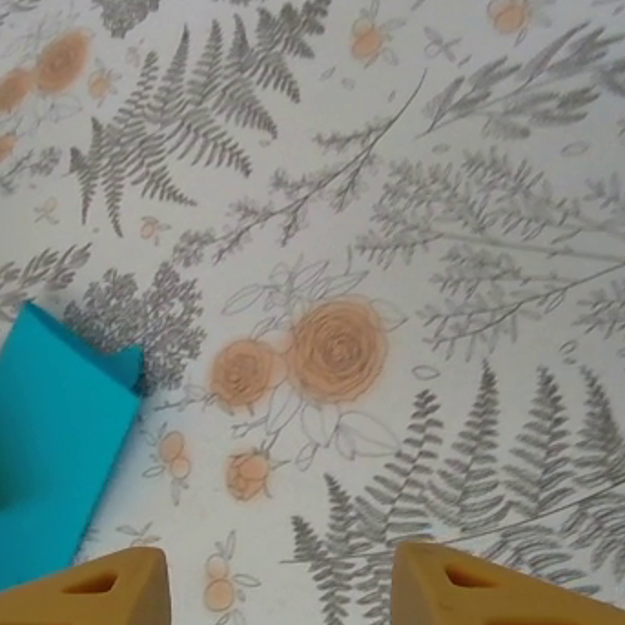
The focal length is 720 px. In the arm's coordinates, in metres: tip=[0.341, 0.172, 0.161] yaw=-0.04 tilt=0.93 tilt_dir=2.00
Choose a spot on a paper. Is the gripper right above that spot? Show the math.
Paper: at (48, 414)
Where the gripper would land: (539, 576)
Error right in the picture ≈ -0.194 m
Error up in the picture ≈ 0.067 m
Picture right, in the arm's axes = (cos(yaw), sin(yaw)) = (cos(-0.04), sin(-0.04)) = (0.999, -0.040)
Picture up, in the arm's axes = (-sin(yaw), cos(yaw)) = (0.040, 0.999)
Move = error right · picture right + error up · picture up = -0.194 · (0.999, -0.040) + 0.067 · (0.040, 0.999) = (-0.191, 0.075) m
Target = tip + move = (0.341, 0.172) + (-0.191, 0.075) = (0.150, 0.247) m
Distance to move = √((-0.191)² + 0.075²) = 0.205 m
Lined up (within 0.02 m)? 0.205 ≥ 0.02, so no
